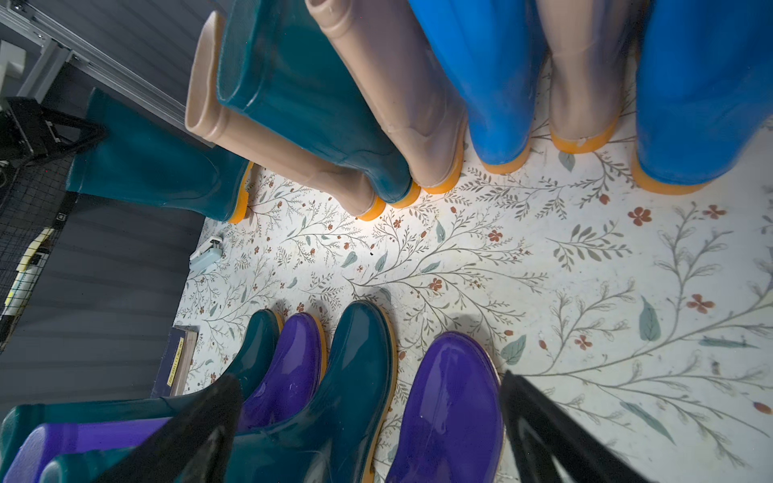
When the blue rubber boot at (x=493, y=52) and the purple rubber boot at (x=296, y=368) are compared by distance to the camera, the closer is the blue rubber boot.
